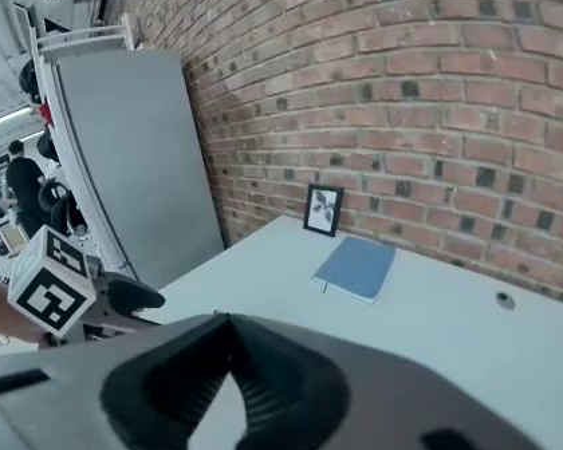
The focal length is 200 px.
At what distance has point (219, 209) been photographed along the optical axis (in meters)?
1.085

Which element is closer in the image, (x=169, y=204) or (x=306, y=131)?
(x=306, y=131)

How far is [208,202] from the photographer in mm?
945

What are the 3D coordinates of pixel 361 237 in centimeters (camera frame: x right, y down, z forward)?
(24.9, 4.0, 63.4)

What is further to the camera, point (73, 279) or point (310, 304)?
point (310, 304)

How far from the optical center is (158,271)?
80.6 centimetres

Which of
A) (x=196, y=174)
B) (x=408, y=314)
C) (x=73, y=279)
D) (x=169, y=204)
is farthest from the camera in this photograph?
(x=196, y=174)

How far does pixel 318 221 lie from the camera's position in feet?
2.184

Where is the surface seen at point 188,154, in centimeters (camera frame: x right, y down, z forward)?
(-40.1, -31.4, 79.5)

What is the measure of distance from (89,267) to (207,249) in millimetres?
867

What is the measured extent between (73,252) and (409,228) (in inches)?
27.16

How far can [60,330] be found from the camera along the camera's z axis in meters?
0.108

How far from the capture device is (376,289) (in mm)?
433

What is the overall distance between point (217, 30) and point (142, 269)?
3.385 ft

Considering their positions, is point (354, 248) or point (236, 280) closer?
point (236, 280)

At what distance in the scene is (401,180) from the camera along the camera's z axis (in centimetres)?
49.7

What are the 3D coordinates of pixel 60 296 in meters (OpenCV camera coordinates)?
(-0.186, 0.067, 0.107)

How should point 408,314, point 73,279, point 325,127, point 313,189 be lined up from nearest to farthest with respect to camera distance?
point 73,279 < point 408,314 < point 325,127 < point 313,189

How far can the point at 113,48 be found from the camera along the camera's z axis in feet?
2.530

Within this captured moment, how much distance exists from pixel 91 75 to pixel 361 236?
1.057 m

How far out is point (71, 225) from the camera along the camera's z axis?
0.785 meters

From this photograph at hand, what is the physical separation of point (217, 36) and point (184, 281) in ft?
2.874

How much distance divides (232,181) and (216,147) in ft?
0.581
